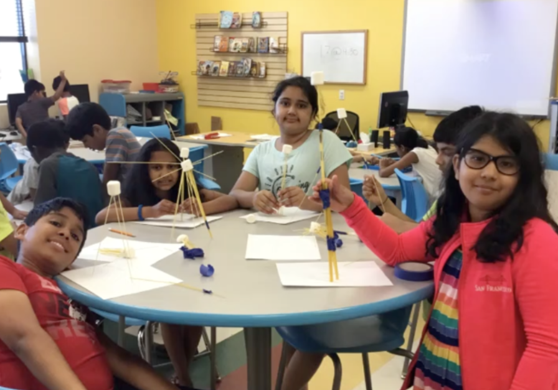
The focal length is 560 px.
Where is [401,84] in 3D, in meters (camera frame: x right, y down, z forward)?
(1.39, -1.25, 6.28)

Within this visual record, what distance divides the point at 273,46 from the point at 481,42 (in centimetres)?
257

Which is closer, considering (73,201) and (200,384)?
(73,201)

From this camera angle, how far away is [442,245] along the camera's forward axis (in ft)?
4.90

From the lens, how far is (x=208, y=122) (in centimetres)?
805

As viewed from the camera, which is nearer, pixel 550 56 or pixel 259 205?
pixel 259 205

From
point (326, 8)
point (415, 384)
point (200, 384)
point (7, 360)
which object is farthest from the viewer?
point (326, 8)

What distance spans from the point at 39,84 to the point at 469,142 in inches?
235

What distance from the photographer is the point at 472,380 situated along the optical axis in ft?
4.40

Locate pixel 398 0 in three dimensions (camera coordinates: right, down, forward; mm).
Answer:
(1311, -2136, 6124)

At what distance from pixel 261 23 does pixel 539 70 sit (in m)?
3.42

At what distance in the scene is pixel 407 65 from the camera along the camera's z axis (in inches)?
244

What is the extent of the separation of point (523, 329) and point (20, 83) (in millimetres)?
7062

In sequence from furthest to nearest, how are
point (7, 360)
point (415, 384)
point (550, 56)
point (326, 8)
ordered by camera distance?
1. point (326, 8)
2. point (550, 56)
3. point (415, 384)
4. point (7, 360)

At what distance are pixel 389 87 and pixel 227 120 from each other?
8.16 ft

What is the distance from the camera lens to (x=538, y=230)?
131cm

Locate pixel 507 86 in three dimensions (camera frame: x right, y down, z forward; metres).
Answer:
(2.28, -1.09, 5.57)

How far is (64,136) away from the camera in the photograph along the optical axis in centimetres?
289

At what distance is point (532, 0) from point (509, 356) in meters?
4.90

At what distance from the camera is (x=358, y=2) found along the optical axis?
640 centimetres

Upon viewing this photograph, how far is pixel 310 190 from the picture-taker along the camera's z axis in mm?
2252

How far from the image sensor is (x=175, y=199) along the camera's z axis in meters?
2.26
